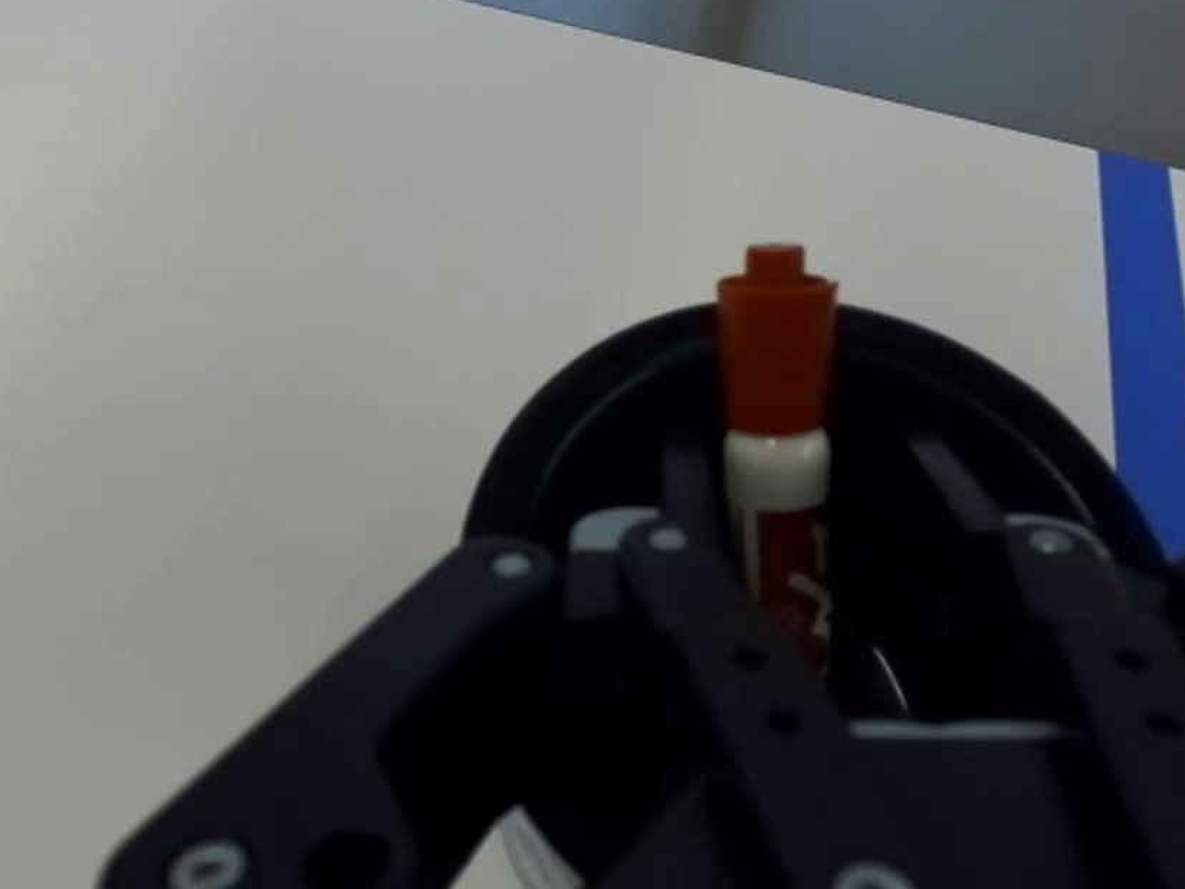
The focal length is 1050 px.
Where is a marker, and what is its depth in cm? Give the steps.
Position in the image: (772, 301)
Endpoints: (724, 457), (829, 457)
Size in the image = 829 - 724 = 105 px
Actual size ≈ 1.6 cm
Depth = focal length · actual size / size in the image = 1050 · 1.6 / 105 = 16.0 cm
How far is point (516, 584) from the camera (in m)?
0.12
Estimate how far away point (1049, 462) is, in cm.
16.6
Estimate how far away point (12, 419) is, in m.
0.26
